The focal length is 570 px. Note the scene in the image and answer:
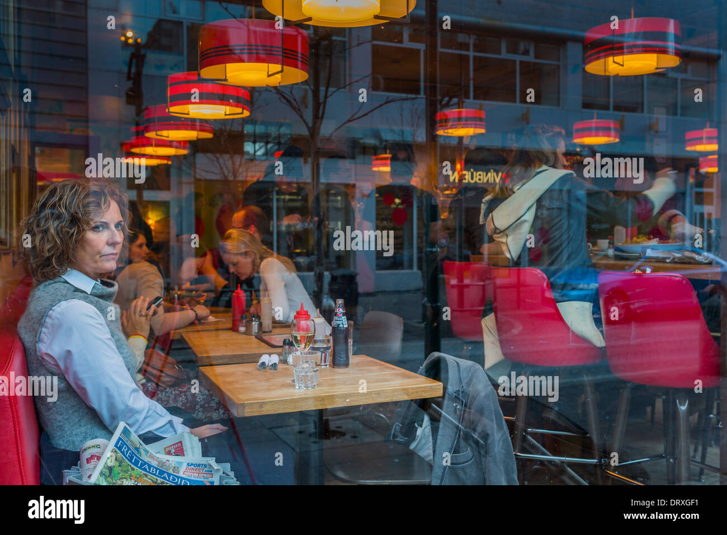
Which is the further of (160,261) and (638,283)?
(160,261)

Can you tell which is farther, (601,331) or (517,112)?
(517,112)

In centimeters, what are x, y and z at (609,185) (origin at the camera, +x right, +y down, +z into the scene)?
(187, -62, 435)

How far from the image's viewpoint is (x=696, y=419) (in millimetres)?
2994

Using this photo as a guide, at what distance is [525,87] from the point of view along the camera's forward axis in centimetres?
1238

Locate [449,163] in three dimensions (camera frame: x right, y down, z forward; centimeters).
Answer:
(168, -202, 1120)

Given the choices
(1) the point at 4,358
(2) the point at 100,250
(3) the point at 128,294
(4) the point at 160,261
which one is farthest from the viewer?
(4) the point at 160,261

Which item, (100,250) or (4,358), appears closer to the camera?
(4,358)

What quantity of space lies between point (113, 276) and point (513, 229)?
2.83 meters

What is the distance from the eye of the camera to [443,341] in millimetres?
3623

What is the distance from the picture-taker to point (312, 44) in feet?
19.3

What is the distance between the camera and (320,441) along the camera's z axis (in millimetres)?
3199

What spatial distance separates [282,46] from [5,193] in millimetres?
1693

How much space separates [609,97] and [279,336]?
11257mm

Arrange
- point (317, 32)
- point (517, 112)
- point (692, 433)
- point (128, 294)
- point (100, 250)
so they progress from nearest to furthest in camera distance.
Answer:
point (100, 250) → point (692, 433) → point (128, 294) → point (317, 32) → point (517, 112)

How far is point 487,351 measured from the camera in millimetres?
3189

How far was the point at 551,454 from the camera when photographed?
3.20 m

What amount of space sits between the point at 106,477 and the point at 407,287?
29.5ft

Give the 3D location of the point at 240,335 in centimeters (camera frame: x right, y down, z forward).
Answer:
(-64, 35, 296)

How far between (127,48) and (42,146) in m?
2.94

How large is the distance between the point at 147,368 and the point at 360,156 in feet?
32.5

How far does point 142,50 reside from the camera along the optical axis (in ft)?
30.0

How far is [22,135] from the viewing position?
14.7 feet
